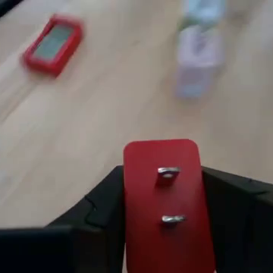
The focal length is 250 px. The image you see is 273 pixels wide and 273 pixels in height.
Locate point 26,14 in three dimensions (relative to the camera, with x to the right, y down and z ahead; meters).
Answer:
(-0.120, -0.133, 0.268)

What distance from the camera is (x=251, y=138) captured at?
0.209 meters

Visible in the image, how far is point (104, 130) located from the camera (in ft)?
0.678

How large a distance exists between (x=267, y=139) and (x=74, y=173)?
164 mm

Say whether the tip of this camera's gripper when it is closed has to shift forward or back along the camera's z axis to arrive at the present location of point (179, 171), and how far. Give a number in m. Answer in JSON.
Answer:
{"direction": "back", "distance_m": 0.027}

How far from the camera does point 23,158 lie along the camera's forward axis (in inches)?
7.58

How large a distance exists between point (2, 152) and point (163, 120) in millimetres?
133

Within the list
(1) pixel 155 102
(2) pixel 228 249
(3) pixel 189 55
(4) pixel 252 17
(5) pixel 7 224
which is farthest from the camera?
(4) pixel 252 17

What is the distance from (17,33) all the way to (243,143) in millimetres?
246

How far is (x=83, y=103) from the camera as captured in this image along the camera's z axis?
0.218 m

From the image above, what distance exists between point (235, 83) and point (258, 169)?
0.087 meters

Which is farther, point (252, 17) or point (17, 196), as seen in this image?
point (252, 17)

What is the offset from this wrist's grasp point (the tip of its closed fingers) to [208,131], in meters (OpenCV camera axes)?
(0.049, -0.023, 0.102)

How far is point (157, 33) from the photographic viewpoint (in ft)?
0.863

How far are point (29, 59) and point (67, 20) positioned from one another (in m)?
0.058

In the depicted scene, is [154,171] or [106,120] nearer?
[154,171]

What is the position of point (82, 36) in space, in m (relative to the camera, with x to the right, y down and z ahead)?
(-0.055, -0.102, 0.251)

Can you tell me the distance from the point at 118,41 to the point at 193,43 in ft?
0.295

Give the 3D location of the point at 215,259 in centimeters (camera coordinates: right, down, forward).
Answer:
(2.5, 4.0, 7.8)

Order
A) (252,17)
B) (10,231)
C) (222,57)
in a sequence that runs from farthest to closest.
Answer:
(252,17) → (222,57) → (10,231)

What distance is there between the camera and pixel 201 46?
0.194 metres

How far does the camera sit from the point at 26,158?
0.193 meters

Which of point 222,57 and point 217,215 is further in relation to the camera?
point 222,57

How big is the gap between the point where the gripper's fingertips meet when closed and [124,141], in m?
0.098

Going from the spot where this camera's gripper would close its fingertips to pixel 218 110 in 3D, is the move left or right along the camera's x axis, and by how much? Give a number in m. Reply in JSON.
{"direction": "right", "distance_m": 0.062}

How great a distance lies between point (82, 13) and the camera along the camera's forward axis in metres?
0.273

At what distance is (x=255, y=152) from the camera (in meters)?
0.203
